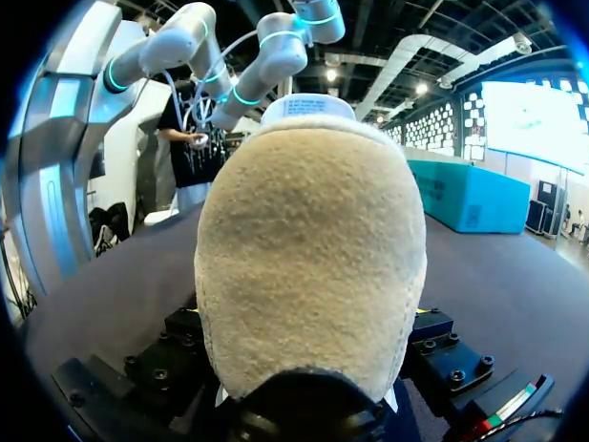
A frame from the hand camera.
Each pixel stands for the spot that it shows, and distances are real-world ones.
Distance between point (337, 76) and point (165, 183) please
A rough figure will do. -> Roughly 19 feet
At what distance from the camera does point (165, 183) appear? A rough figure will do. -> Roughly 7 feet
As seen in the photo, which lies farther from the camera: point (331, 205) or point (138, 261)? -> Point (138, 261)
